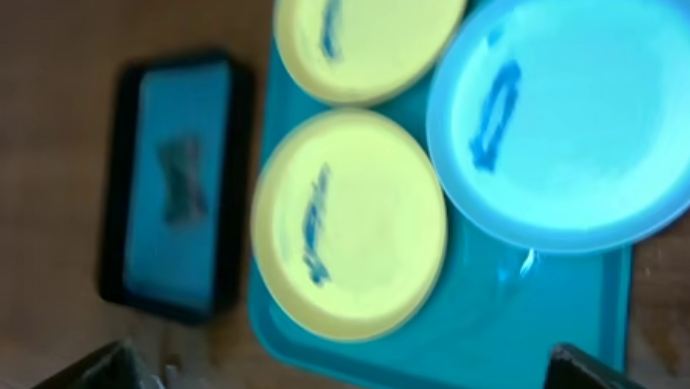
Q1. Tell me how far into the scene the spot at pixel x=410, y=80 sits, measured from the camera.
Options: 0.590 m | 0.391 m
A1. 0.391 m

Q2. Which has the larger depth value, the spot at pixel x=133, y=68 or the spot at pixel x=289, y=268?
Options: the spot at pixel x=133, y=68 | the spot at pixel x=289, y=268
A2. the spot at pixel x=133, y=68

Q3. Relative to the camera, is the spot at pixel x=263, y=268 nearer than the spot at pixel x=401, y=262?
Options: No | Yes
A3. No

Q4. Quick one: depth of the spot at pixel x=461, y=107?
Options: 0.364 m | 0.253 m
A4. 0.364 m

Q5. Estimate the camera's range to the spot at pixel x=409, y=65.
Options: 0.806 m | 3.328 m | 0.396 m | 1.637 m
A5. 0.396 m

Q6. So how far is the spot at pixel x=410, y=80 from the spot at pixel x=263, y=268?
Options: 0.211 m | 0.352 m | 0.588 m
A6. 0.211 m

